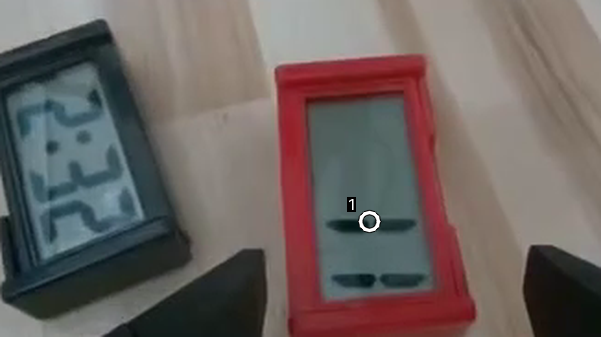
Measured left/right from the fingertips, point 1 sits 0.6 centimetres to the left.
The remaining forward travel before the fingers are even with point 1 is 1.6 centimetres.
